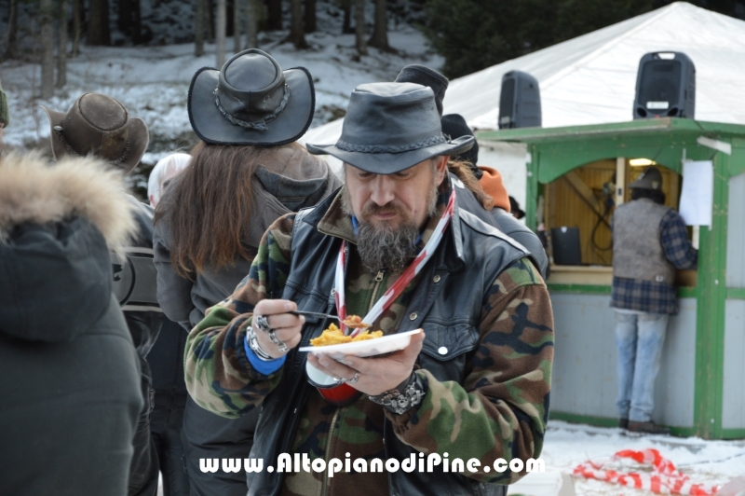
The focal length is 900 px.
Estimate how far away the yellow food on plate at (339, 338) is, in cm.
208.8
